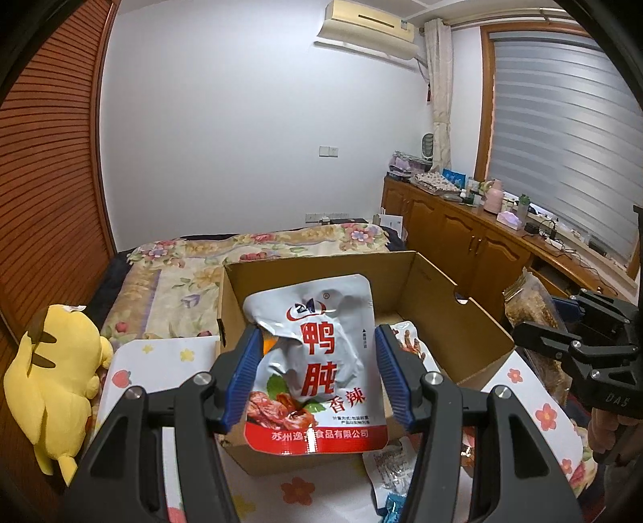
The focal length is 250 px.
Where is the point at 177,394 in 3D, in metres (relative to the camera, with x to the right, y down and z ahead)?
(-0.047, 0.042, 0.064)

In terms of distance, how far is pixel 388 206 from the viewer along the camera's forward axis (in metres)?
2.227

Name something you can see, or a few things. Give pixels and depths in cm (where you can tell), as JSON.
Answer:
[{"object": "floral bed", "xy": [193, 278], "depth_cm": 94.1}, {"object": "wooden cabinet", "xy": [462, 237], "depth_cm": 142.7}, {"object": "open cardboard box", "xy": [442, 290], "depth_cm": 33.0}, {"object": "sesame pack", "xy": [531, 298]}, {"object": "yellow plush toy", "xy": [56, 378]}]

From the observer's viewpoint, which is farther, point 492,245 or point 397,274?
point 492,245

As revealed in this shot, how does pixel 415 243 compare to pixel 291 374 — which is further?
pixel 415 243

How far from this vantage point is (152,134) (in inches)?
53.77

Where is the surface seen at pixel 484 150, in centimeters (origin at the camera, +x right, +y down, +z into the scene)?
(130.5, -91.5, 146.3)

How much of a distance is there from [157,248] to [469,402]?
4.322 ft

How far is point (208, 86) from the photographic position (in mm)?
1334

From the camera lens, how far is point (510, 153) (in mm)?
1278

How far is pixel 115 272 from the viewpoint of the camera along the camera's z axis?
0.764m

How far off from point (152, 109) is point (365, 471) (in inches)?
86.34

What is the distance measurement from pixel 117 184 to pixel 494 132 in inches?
119.69

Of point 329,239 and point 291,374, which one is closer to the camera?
point 291,374

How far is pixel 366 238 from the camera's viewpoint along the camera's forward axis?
1380 mm

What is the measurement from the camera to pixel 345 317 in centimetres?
11.8

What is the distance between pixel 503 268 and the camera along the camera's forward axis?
44.72 inches

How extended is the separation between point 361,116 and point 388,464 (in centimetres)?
223.8
